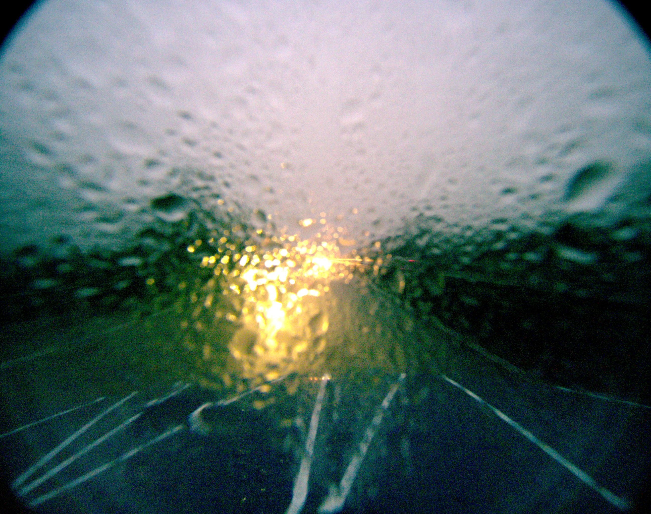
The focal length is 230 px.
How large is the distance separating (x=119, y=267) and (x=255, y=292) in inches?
358

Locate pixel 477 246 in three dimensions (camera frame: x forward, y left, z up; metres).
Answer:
(30.77, -20.24, 1.81)

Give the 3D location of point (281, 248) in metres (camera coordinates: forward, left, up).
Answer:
(66.90, 13.26, 3.11)

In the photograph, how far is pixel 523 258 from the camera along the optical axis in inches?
1045

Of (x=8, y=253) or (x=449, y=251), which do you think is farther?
(x=449, y=251)

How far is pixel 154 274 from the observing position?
1685 cm

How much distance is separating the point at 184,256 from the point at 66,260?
837 cm

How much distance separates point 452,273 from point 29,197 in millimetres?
19318

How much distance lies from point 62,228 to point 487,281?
56.8 ft

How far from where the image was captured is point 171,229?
20661mm

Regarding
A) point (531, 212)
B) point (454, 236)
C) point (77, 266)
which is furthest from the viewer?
point (454, 236)

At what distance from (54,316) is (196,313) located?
15.9 feet

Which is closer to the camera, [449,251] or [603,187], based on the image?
[603,187]

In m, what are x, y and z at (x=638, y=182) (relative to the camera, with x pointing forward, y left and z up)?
(14.54, -19.84, 4.89)

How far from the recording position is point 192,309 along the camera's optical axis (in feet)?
25.9

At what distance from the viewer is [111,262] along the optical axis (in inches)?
532

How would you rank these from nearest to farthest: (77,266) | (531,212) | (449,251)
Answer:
(77,266)
(531,212)
(449,251)

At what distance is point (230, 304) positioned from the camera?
861 centimetres

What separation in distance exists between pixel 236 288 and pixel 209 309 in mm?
5307

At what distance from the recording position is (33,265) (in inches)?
390

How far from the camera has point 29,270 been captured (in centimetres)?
982

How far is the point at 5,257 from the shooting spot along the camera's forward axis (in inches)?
370

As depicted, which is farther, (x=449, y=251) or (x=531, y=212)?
(x=449, y=251)
